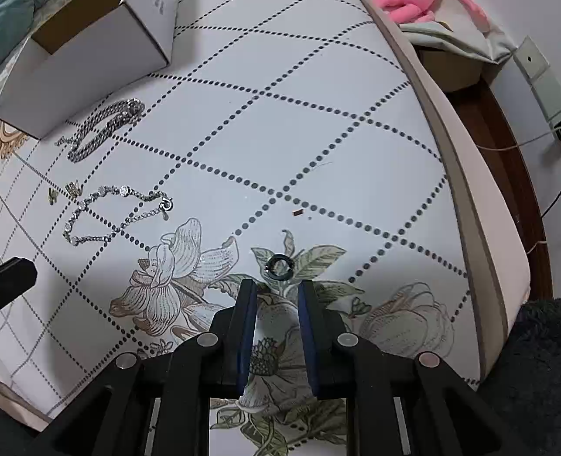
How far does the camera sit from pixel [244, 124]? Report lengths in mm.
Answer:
approximately 148 mm
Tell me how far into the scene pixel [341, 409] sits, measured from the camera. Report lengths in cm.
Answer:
approximately 11.7 cm
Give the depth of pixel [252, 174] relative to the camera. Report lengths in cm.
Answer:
approximately 14.2 cm
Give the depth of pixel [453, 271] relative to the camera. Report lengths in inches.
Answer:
approximately 4.8 in
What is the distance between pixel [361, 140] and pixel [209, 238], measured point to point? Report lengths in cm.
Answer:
approximately 9.7 cm
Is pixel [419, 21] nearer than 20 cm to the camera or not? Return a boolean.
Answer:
false
